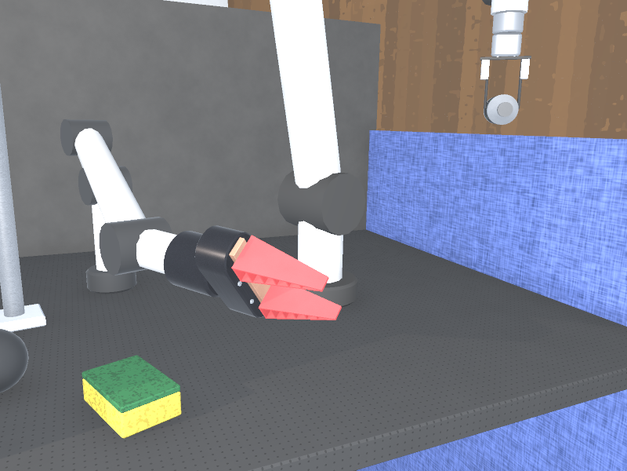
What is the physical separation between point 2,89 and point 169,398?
0.811 meters

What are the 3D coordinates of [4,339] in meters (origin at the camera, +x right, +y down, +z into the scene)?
(-0.312, 0.105, 0.521)

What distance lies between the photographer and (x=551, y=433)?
881 mm

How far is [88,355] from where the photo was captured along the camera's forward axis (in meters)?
0.623

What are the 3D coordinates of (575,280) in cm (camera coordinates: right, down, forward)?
(41.4, 7.1, 81.5)

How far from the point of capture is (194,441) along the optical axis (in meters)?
0.460

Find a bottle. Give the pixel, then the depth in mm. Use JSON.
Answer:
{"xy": [501, 109], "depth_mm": 1074}

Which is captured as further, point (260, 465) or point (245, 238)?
point (245, 238)

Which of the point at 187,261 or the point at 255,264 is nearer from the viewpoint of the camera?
the point at 255,264

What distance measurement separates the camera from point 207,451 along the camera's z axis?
446 millimetres

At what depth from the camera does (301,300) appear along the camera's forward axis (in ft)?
1.728

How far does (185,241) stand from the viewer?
0.543 metres

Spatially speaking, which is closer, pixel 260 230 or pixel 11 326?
pixel 11 326

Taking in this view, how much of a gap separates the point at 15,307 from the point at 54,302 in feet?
0.335

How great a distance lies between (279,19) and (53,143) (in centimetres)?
60.1

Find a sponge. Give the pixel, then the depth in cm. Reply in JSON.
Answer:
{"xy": [132, 395], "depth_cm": 47.4}

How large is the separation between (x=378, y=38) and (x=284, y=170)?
1.359 ft

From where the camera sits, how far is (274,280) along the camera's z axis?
476 millimetres

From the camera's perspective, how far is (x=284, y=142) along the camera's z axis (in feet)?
4.110
